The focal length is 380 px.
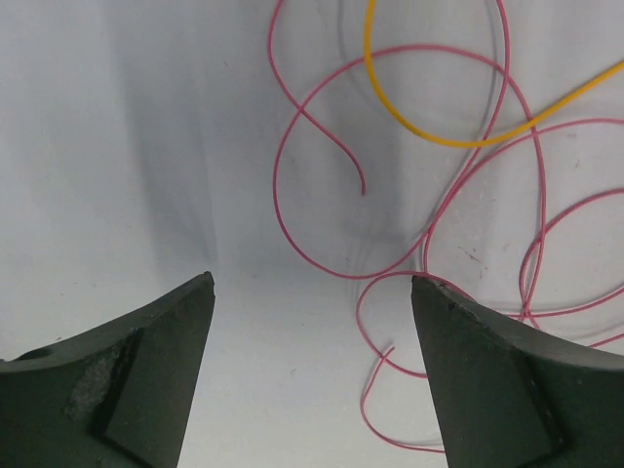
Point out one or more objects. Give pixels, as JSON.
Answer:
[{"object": "yellow cable", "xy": [459, 143]}]

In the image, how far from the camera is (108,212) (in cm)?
15.2

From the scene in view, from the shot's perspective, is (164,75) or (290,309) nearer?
(164,75)

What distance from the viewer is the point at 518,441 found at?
0.074 m

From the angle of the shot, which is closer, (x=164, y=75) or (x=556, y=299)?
(x=164, y=75)

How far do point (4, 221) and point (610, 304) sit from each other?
255mm

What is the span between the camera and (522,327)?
0.093 metres

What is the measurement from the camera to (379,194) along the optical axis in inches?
5.69

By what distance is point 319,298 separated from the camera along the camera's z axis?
163 millimetres

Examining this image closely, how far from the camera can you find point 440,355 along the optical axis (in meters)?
0.117

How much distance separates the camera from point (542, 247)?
0.148 meters

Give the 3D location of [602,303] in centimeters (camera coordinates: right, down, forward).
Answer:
(12.0, 2.8, 15.8)

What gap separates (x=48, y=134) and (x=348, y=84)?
0.113 m

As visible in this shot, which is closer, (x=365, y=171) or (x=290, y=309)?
(x=365, y=171)

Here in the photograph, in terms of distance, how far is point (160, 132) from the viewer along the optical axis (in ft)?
0.457

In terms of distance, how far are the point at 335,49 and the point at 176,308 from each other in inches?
3.82

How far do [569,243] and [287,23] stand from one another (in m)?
0.133

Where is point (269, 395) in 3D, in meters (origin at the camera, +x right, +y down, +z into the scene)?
(-0.022, 0.077, 0.185)
